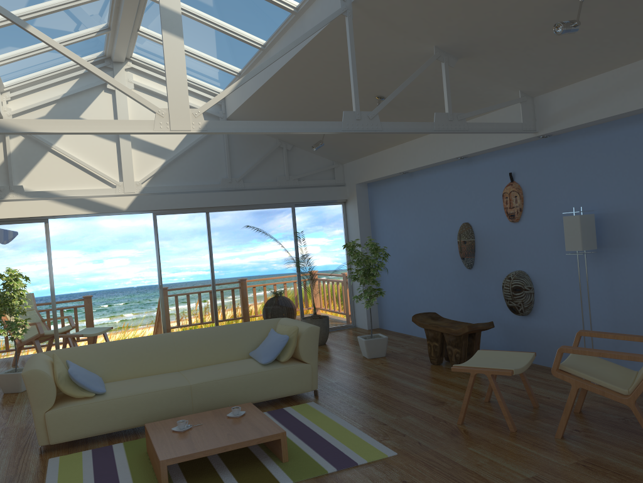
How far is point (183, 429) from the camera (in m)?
3.83
